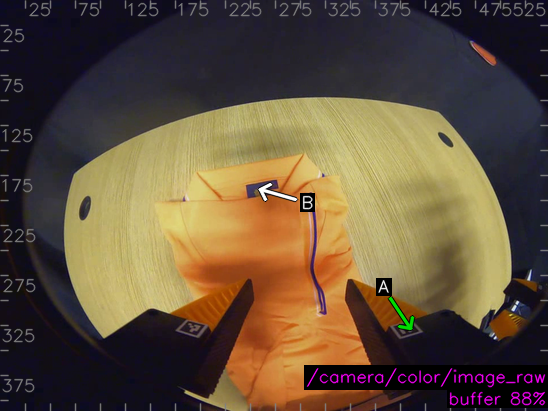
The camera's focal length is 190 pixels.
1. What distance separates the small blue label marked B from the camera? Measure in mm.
234mm.
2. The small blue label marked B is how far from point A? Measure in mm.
221mm.
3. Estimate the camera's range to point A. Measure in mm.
50mm.
